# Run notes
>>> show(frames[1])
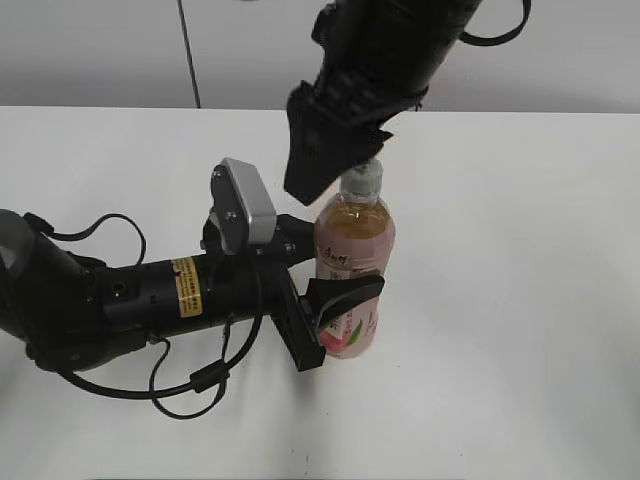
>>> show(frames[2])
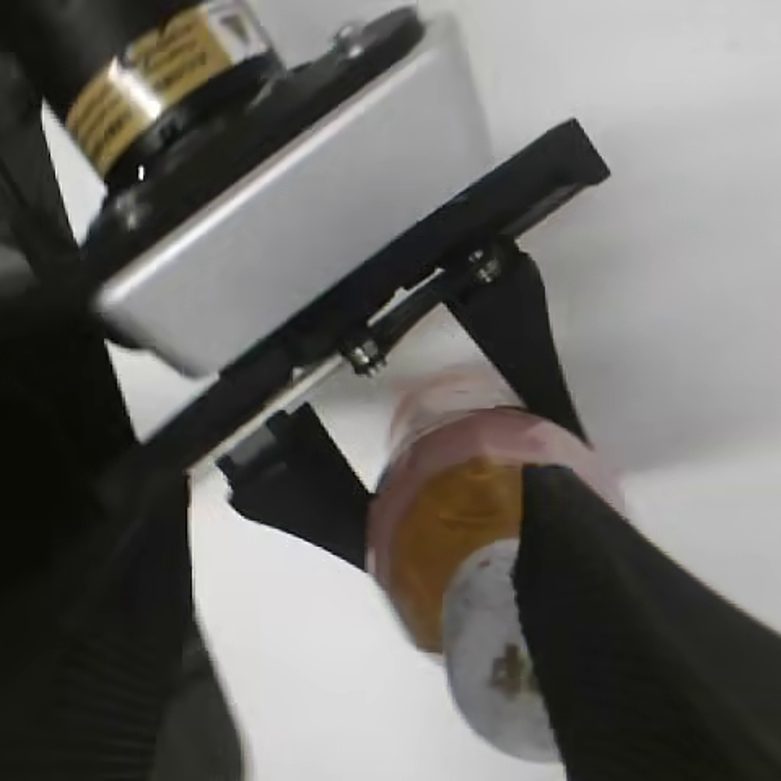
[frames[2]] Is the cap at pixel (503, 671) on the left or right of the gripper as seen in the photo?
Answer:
right
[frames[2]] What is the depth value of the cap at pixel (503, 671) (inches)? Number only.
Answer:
4.7
